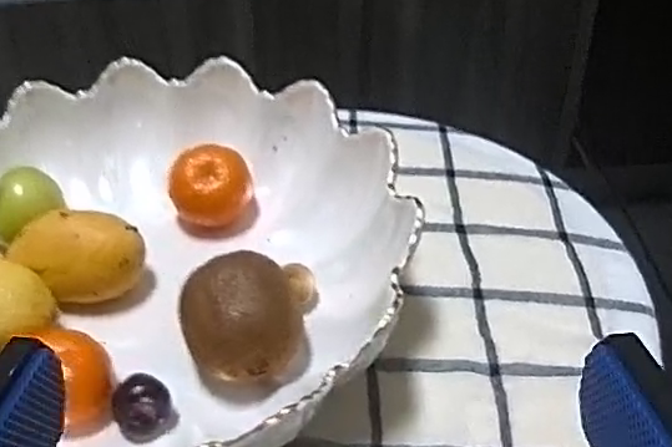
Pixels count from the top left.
Prompt: Check which of the kiwi at (236,308) and the white scalloped bowl at (326,207) is farther from the camera.
Response: The white scalloped bowl is the more distant one.

Prompt: From the kiwi at (236,308), how far is the white scalloped bowl at (326,207)? Round it.
Response: Just about 11 centimetres.

Prompt: Find the true width of the kiwi at (236,308). Round it.
Response: The kiwi at (236,308): about 5 centimetres.

